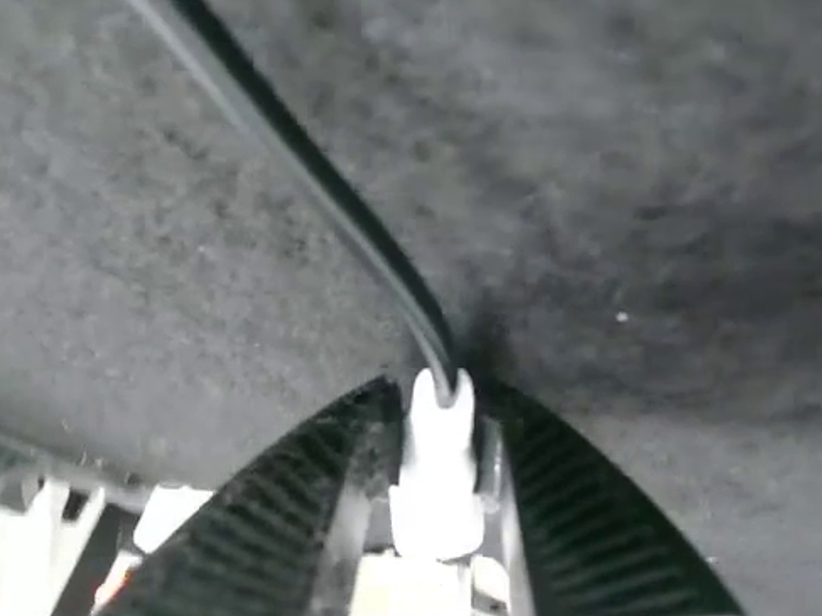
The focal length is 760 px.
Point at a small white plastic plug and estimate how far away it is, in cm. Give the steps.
Location: (438, 475)
Edge pixels: (400, 464), (475, 464)
Size in the image = 475 - 400 = 75 px
Actual size ~ 1.2 cm
Depth = focal length * actual size / size in the image = 760 * 1.2 / 75 = 12.2 cm
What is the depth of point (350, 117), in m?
0.080
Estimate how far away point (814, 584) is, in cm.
16.4
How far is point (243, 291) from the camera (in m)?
0.117
